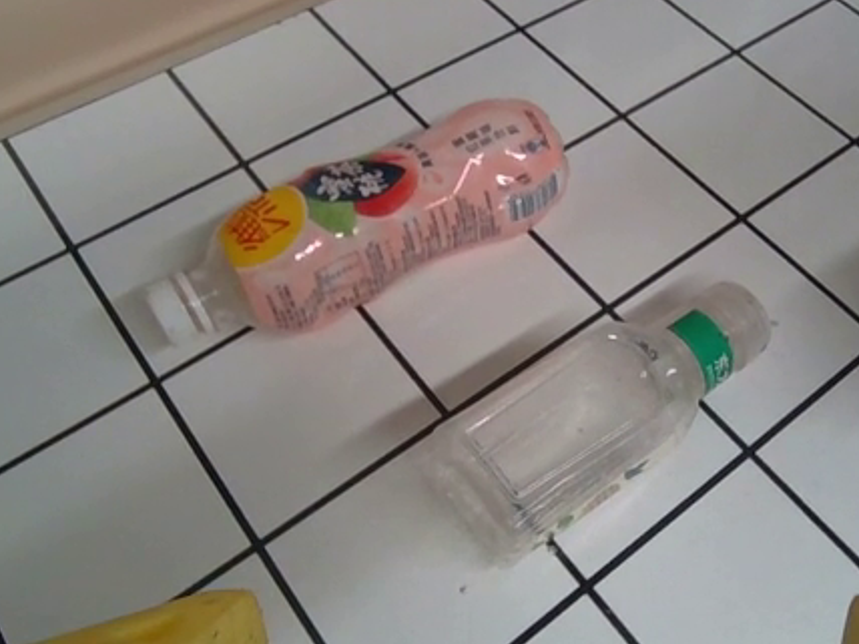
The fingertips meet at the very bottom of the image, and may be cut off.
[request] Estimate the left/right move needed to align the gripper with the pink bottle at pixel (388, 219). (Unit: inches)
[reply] 2.9 to the left
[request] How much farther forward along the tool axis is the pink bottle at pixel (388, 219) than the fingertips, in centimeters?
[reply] 28.0
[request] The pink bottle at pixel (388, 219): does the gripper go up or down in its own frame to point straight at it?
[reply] down
